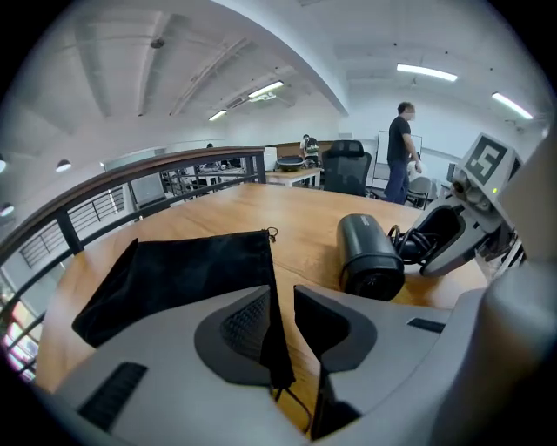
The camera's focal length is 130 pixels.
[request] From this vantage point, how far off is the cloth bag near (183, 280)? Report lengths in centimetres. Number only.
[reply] 15.2
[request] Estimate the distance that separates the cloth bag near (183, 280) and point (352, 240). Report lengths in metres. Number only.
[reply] 0.226
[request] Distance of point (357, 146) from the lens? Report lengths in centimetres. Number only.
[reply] 109.6
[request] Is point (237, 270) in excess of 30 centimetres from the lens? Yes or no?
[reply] no
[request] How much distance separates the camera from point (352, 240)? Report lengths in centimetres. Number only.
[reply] 13.5
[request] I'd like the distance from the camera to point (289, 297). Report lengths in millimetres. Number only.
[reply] 145
